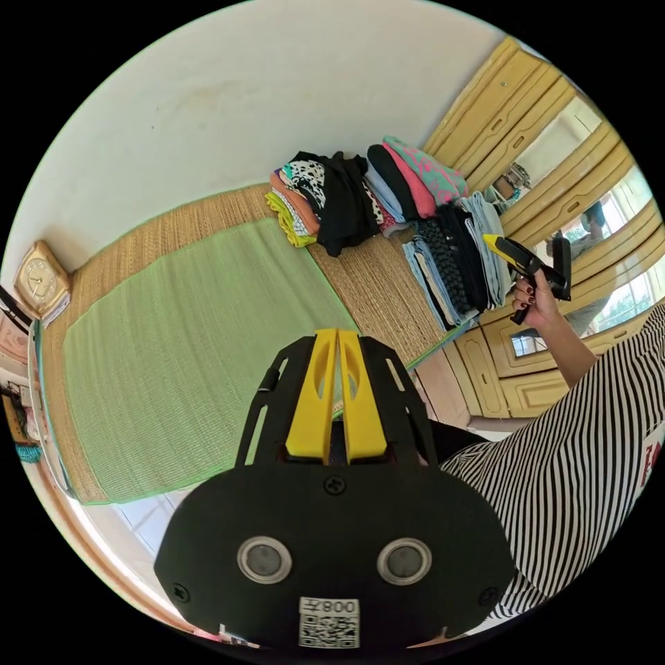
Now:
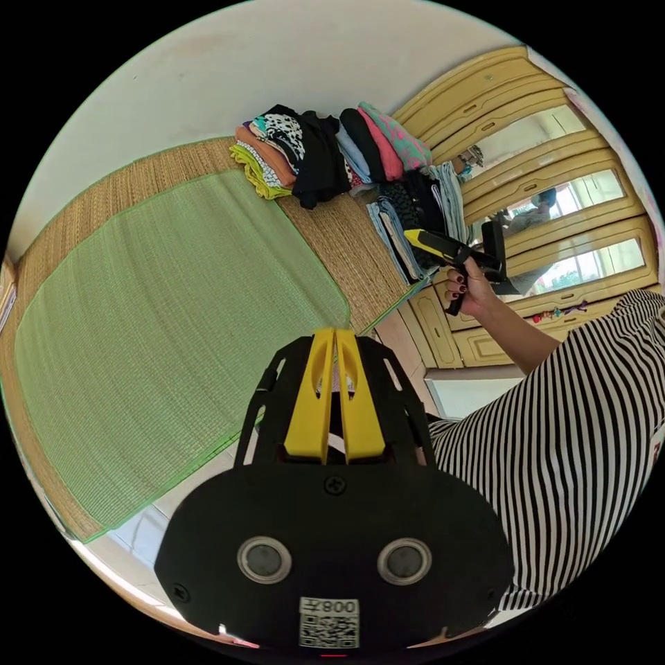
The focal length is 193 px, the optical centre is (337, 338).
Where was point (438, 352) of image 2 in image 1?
[484, 400]
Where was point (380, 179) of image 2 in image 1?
[414, 217]
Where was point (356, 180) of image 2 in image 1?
[388, 220]
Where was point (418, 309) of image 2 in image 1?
[465, 353]
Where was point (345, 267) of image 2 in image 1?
[372, 314]
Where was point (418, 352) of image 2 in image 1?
[463, 399]
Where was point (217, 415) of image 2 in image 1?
[229, 440]
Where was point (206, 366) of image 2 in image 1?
[226, 397]
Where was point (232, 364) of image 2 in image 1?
[249, 399]
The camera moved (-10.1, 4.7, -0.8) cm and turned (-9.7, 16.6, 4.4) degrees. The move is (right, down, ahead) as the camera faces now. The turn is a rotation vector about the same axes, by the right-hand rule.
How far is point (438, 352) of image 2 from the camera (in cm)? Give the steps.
In image 1: (484, 400)
Lens distortion: too large to triangulate
Depth ≈ 145.4 cm
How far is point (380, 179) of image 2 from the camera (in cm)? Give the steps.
In image 1: (414, 217)
Lens distortion: too large to triangulate
Depth ≈ 63.8 cm
